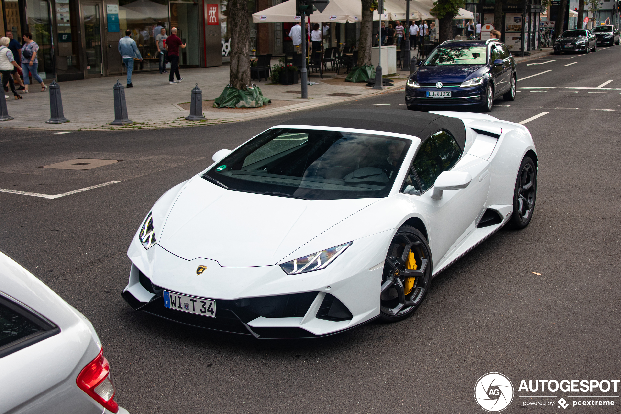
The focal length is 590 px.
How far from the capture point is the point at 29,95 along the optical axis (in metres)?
19.2

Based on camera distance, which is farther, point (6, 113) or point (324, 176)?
point (6, 113)

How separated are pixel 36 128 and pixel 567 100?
13.6m

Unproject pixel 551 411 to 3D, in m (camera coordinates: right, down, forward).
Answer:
(1.26, 1.07, 3.09)

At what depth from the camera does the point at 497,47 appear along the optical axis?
16.1m

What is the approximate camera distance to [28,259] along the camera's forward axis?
5211 mm

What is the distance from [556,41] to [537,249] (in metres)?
42.7

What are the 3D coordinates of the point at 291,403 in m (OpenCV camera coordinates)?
(-0.10, 1.04, 3.10)

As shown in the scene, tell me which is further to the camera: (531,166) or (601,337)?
(531,166)

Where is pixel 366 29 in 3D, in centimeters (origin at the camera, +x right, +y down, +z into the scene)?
(222, -698, 2322)

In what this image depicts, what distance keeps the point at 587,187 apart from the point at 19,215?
6.92m

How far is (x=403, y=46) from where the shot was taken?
1467 inches

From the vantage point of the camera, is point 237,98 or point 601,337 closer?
point 601,337

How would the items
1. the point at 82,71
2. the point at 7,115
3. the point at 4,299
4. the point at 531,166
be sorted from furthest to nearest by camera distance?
1. the point at 82,71
2. the point at 7,115
3. the point at 531,166
4. the point at 4,299

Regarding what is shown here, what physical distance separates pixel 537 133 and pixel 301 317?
30.9 feet

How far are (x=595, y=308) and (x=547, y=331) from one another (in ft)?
1.94

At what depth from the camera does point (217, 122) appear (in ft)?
47.8

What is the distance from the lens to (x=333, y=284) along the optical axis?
3391 millimetres

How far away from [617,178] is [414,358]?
5.82 metres

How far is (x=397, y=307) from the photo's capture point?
3961 mm

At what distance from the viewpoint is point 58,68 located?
23203 millimetres

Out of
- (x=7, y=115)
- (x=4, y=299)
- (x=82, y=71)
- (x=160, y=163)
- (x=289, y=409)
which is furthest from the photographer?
(x=82, y=71)

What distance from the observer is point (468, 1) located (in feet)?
154
